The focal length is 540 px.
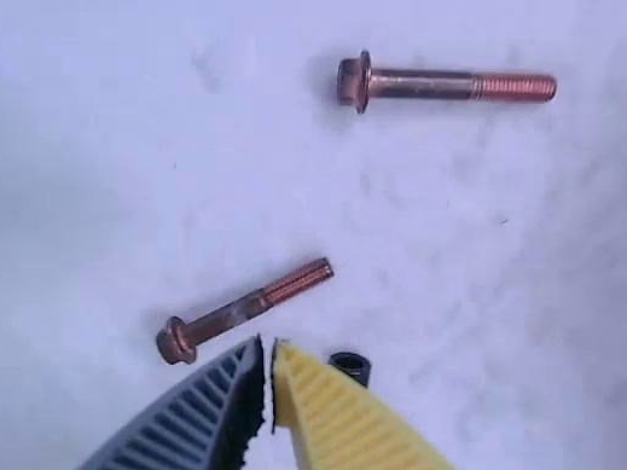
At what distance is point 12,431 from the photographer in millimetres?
236

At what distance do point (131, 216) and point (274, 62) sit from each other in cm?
8.1

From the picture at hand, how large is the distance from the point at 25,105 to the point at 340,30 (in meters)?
0.118

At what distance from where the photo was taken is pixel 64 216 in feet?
0.693

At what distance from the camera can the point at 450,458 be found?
23.9 cm

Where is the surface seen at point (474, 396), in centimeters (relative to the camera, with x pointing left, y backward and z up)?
(-6.8, -23.1, -6.8)

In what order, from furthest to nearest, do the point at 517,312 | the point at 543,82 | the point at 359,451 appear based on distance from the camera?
the point at 517,312, the point at 543,82, the point at 359,451

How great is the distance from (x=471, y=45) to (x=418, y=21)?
0.81 inches

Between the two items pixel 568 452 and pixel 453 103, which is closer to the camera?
pixel 453 103

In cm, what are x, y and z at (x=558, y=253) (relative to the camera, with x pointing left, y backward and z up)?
(-9.5, -21.5, -0.7)

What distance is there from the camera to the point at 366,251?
0.705 ft

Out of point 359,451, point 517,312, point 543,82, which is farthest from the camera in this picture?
point 517,312

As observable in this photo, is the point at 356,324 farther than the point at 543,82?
Yes

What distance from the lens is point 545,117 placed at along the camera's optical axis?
0.664ft

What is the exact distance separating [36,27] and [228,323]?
0.129 metres

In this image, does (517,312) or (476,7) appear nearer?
(476,7)

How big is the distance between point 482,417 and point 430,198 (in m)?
0.099

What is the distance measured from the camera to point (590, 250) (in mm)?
215

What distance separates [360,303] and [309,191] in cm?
5.0

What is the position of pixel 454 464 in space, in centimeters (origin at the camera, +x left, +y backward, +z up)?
(-6.2, -24.0, -10.1)

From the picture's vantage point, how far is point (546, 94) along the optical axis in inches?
7.62

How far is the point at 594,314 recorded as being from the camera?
0.222 metres

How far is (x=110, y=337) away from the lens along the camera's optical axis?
0.224 metres
